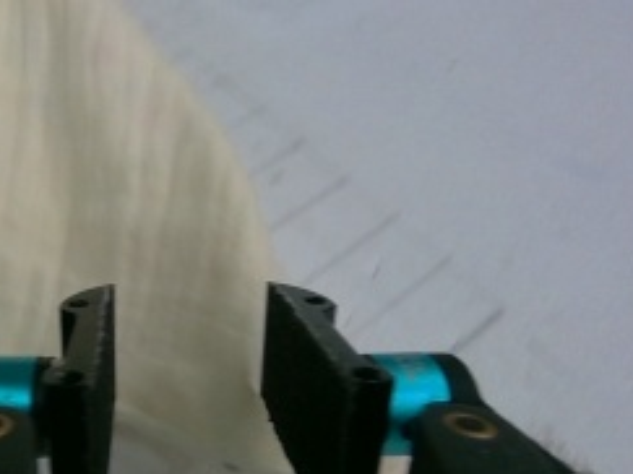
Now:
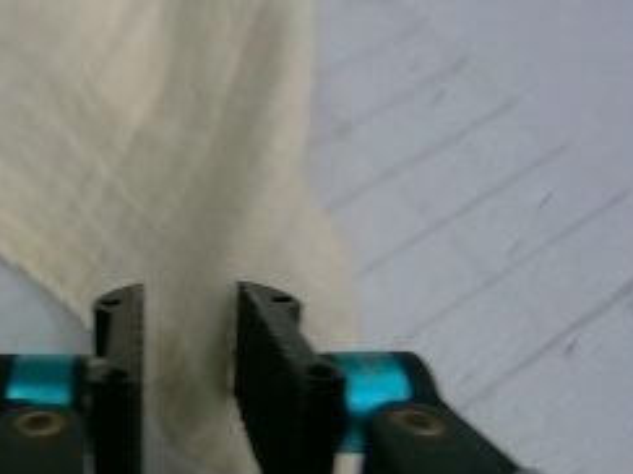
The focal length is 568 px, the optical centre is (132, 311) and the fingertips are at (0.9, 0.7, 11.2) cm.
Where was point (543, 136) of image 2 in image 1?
[373, 209]
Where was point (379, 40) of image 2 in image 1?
[223, 124]
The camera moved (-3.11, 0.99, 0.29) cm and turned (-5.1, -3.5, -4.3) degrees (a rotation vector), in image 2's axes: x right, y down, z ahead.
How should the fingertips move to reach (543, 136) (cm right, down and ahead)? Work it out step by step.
Match in image 1: (373, 209)
Lens distortion: small
With the camera's turn undone = (373, 209) rotated by (5.1, 3.5, 4.3) degrees = (430, 173)
Disparity in x = 430 - 543 = -113 px
Pixels from centre = 430 - 132 = 298 px
Depth = (focal length · move right - pixels from centre · move ahead) / disparity = (568 · (-3.11) - 298 · 0.29) / (-113) = (-1766.48 - 86.42) / (-113) = -1852.9 / (-113) = 16.4 cm
Right of the camera ≈ 12.0 cm
Down from the camera ≈ -5.1 cm
Offset = (right, down, depth) - fingertips = (12.0, -5.1, 16.4) - (0.9, 0.7, 11.2) = (11.1, -5.8, 5.2) cm
If I closed now, would that point be between the fingertips? no
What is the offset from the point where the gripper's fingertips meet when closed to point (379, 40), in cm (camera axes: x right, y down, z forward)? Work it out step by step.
Match in image 1: (223, 124)
Lens distortion: small
With the camera's turn undone = (223, 124) rotated by (5.1, 3.5, 4.3) degrees = (279, 72)
Disparity in x = 279 - 379 = -100 px
Pixels from centre = 279 - 132 = 147 px
Depth = (focal length · move right - pixels from centre · move ahead) / disparity = (568 · (-3.11) - 147 · 0.29) / (-100) = (-1766.48 - 42.63) / (-100) = -1809.11 / (-100) = 18.1 cm
Right of the camera = (x - centre x) · depth / focal length = (379 - 132) · 18.1 / 568 = 7.9 cm
Down from the camera = (y - centre y) · depth / focal length = (40 - 311) · 18.1 / 568 = -8.6 cm
Offset = (right, down, depth) - fingertips = (7.9, -8.6, 18.1) - (0.9, 0.7, 11.2) = (7.0, -9.3, 6.9) cm
If I closed now, would that point be between the fingertips? no
